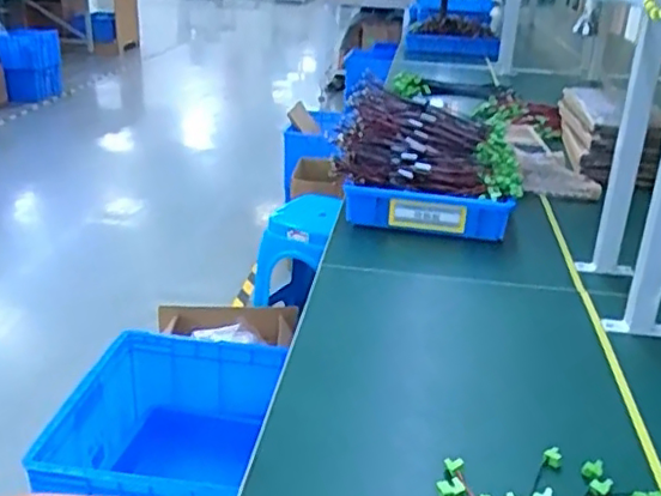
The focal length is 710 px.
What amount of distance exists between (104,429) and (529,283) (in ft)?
2.551

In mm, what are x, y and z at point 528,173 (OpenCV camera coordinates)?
(423, -160, 1508)

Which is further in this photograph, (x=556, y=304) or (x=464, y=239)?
(x=464, y=239)

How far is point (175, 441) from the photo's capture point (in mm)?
1393

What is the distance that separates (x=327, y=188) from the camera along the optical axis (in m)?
2.334

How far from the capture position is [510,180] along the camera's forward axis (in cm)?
120.7

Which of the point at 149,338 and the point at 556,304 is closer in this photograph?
the point at 556,304

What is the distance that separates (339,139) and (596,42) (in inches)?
66.93

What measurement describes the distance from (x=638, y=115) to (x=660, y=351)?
13.66 inches

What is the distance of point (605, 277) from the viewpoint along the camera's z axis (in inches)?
43.35

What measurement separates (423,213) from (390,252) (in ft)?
0.312

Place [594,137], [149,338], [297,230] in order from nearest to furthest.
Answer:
[149,338] → [594,137] → [297,230]

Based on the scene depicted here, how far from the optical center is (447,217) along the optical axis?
122.3 cm

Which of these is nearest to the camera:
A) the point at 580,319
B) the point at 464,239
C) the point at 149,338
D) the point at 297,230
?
the point at 580,319

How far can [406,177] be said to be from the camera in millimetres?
1253

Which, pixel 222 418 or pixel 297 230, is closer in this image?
pixel 222 418

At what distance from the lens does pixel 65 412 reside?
1.164 metres

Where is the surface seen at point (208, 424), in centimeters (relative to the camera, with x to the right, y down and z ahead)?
(-24.0, 34.9, 139.5)

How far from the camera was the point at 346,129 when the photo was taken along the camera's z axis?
4.289ft

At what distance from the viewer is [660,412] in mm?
899

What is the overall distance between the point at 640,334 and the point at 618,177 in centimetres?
26.1

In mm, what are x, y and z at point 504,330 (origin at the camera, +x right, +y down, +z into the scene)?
(279, 131, 1130)

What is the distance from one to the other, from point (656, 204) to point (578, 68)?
80.34 inches
